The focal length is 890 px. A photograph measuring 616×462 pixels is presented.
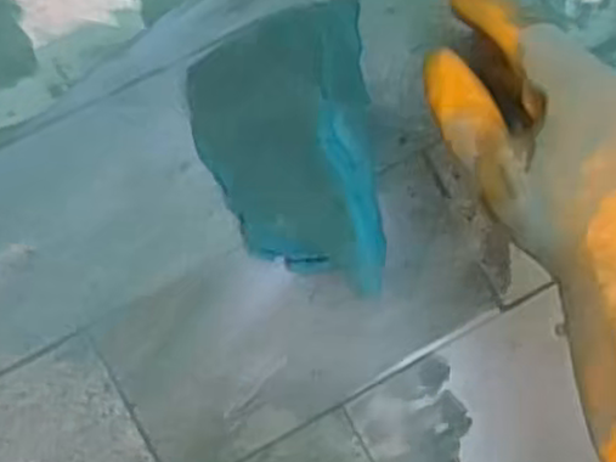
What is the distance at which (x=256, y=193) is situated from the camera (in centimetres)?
45.3

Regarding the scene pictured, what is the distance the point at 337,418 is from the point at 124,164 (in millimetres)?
176

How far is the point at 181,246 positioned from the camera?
0.47 metres

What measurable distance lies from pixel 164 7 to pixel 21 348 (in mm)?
191

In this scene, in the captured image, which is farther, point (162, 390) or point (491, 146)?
point (162, 390)

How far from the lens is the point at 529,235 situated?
14.77 inches

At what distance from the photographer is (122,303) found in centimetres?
46.3

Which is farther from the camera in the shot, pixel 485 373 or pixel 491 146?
pixel 485 373

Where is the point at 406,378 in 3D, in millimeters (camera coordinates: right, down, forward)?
(54, 81, 490)

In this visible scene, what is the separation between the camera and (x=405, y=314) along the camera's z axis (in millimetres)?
488

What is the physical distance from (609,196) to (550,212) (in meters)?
0.02

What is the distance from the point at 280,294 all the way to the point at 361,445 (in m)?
0.09

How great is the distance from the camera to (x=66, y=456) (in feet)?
1.51

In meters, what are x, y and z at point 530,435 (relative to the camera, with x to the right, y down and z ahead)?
(0.125, 0.115, 0.502)

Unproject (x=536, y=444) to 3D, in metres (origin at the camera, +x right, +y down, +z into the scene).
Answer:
(0.128, 0.120, 0.502)

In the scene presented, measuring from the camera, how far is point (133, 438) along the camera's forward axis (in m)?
0.47

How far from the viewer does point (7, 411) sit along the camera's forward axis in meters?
0.45

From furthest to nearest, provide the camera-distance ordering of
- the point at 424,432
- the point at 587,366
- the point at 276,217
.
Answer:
the point at 424,432 > the point at 276,217 > the point at 587,366

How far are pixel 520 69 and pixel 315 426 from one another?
216mm

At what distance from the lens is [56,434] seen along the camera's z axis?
45.9 cm

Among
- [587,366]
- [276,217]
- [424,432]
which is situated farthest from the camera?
[424,432]

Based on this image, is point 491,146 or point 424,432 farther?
point 424,432

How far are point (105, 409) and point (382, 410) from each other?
0.15 metres
